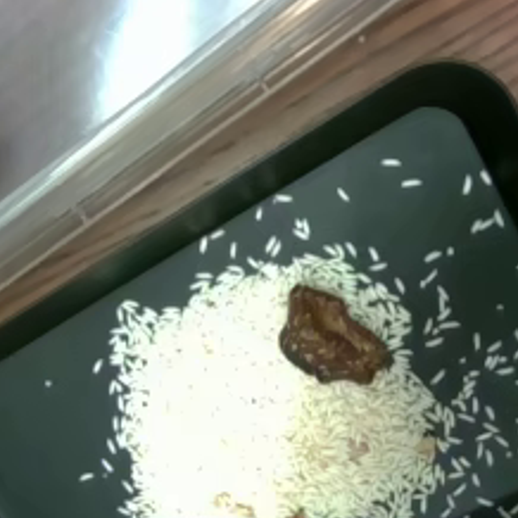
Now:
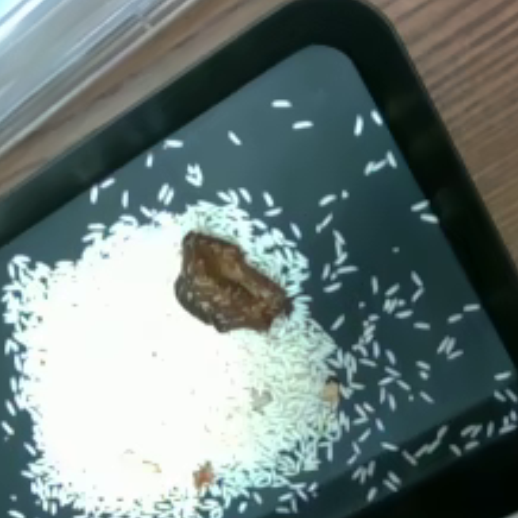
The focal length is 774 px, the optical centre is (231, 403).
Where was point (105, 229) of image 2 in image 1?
[212, 278]
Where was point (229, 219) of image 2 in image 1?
[334, 272]
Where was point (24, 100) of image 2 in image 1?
[143, 156]
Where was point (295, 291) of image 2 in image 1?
[396, 344]
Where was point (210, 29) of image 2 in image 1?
[324, 91]
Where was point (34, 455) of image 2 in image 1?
[131, 492]
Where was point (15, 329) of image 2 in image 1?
[120, 370]
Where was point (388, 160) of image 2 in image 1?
[495, 219]
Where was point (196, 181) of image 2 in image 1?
[303, 235]
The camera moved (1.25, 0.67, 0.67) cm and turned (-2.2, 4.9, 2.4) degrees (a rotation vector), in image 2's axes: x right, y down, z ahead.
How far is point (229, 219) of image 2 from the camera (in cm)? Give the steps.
Match in image 1: (334, 272)
Lens distortion: small
Corrected for the turn = (334, 272) rotated by (2.2, -4.9, -2.4) degrees = (262, 239)
Parallax in x = 262 - 229 = 33 px
Pixels from centre = 262 - 231 = 31 px
Depth = (focal length · move right - pixels from centre · move ahead) / parallax = (774 · 1.25 - 31 · 0.67) / 33 = (967.5 - 20.77) / 33 = 946.73 / 33 = 28.7 cm
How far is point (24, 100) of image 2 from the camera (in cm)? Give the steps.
Match in image 1: (143, 156)
Lens distortion: small
Corrected for the turn = (143, 156) rotated by (2.2, -4.9, -2.4) degrees = (62, 124)
Parallax in x = 62 - 24 = 38 px
Pixels from centre = 62 - 231 = -169 px
Depth = (focal length · move right - pixels from centre · move ahead) / parallax = (774 · 1.25 - (-169) · 0.67) / 38 = (967.5 - (-113.23)) / 38 = 1080.73 / 38 = 28.4 cm
